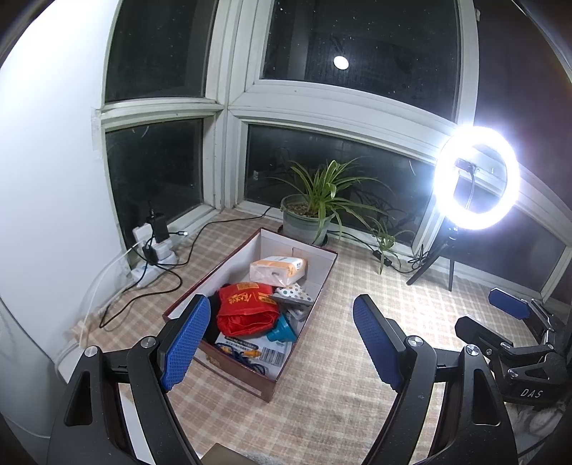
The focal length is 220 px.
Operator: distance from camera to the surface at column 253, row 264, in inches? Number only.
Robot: 16.9
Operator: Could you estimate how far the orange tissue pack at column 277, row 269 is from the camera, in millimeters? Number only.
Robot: 409
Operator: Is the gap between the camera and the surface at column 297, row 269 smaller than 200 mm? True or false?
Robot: false
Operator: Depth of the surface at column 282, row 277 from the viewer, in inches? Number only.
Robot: 16.0
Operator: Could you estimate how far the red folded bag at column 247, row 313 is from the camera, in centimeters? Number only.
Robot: 32.0
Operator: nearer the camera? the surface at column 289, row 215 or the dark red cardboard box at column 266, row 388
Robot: dark red cardboard box at column 266, row 388
